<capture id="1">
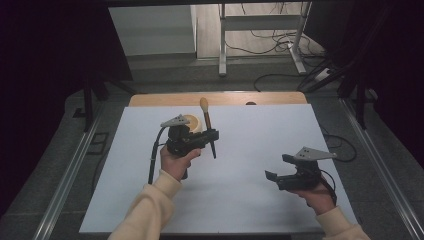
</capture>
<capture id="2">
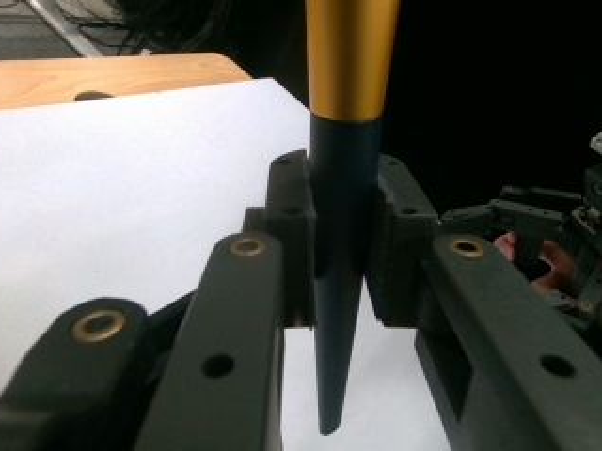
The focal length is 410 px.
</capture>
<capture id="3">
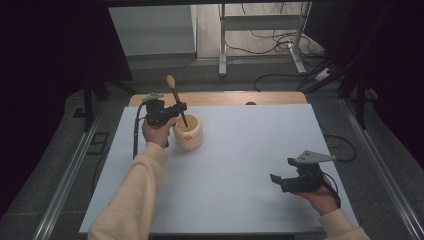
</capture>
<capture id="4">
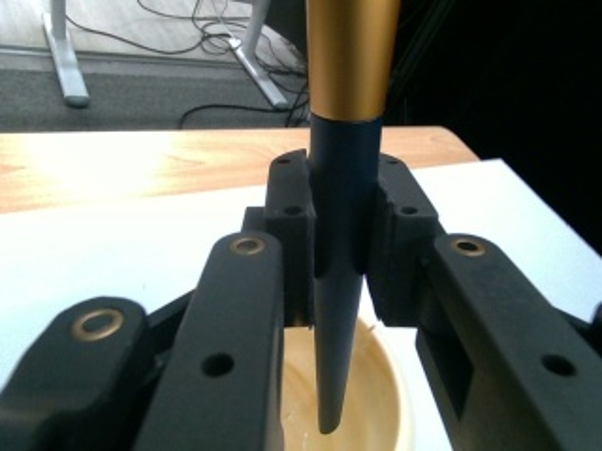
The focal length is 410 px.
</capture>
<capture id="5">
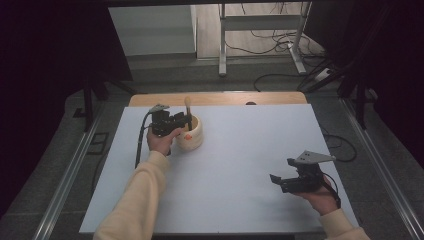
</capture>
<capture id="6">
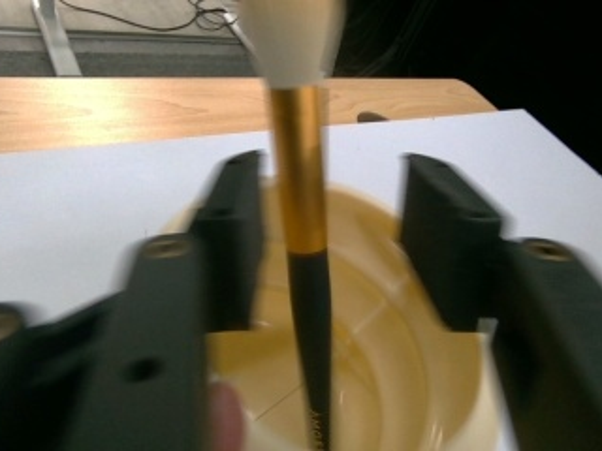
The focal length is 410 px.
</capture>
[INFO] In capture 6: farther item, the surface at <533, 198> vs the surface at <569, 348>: The surface at <533, 198>
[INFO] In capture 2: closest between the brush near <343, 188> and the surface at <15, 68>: The brush near <343, 188>
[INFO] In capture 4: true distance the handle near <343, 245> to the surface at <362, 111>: 3.3 centimeters
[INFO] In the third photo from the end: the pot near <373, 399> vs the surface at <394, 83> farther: The surface at <394, 83>
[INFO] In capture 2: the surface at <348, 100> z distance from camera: 8.5 centimeters
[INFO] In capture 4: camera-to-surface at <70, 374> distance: 5.3 centimeters
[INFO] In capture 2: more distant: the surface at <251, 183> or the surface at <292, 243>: The surface at <251, 183>
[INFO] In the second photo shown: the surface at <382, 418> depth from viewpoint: 28.8 centimeters
